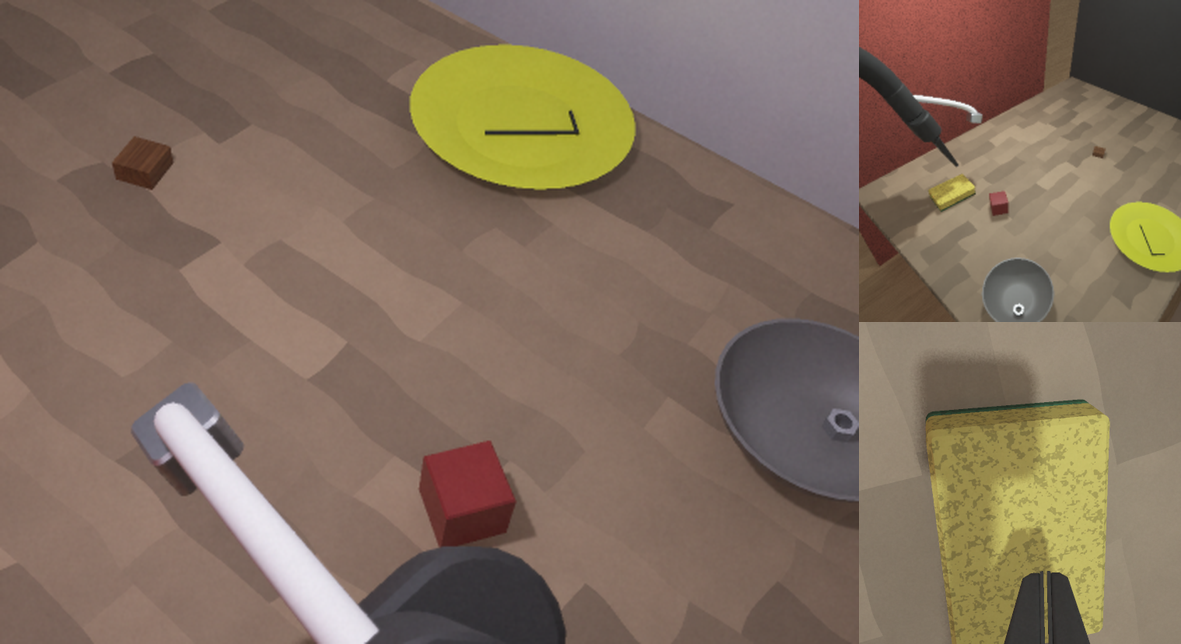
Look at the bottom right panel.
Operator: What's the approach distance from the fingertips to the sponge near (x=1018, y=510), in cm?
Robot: 5.2 cm
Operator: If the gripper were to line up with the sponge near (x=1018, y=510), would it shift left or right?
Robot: left
